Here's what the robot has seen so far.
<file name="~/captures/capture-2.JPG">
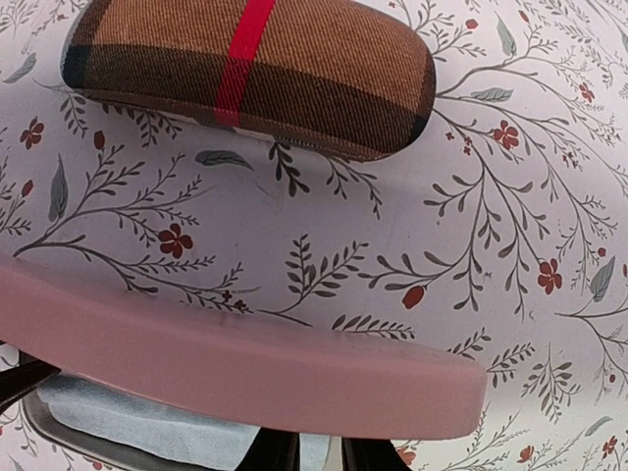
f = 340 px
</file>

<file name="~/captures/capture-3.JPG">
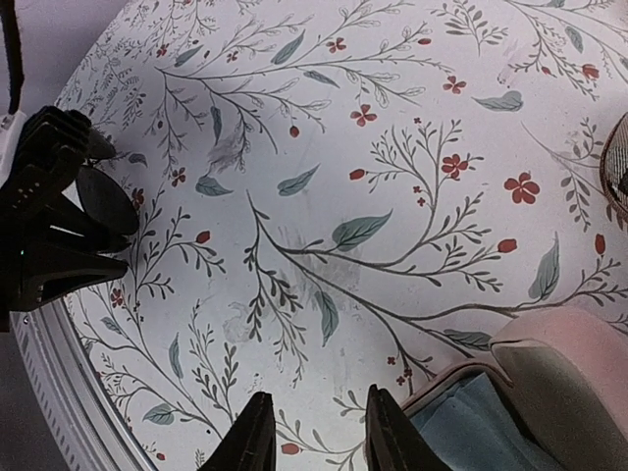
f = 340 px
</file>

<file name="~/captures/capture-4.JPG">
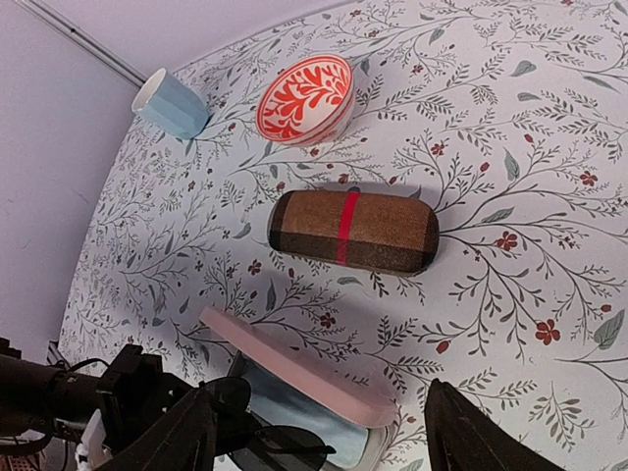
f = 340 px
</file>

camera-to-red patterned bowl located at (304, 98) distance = 14 inches.
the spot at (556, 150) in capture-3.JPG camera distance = 5 inches.
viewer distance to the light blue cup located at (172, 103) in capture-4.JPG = 17 inches.
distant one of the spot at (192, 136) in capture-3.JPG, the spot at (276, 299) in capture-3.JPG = The spot at (192, 136) in capture-3.JPG.
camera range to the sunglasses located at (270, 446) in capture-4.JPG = 8 inches.
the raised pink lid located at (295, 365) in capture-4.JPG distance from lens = 8 inches.
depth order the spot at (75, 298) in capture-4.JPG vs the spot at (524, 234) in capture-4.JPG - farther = The spot at (75, 298) in capture-4.JPG.
